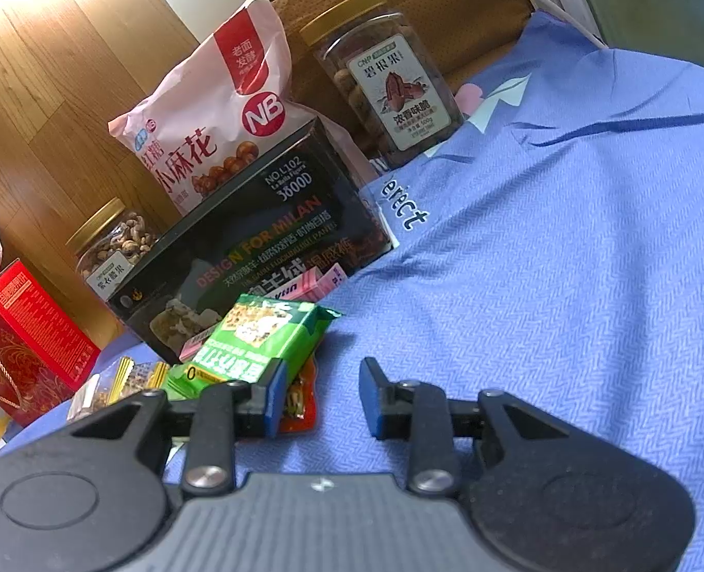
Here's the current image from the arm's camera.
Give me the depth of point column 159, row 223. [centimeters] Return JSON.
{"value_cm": 44.8}
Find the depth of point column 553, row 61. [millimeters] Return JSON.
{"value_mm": 301}
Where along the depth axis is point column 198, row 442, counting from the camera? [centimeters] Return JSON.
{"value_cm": 6.7}
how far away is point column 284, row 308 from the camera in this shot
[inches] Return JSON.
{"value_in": 6.9}
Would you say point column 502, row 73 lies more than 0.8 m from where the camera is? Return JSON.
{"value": false}
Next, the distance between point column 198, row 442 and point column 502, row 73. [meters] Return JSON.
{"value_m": 0.436}
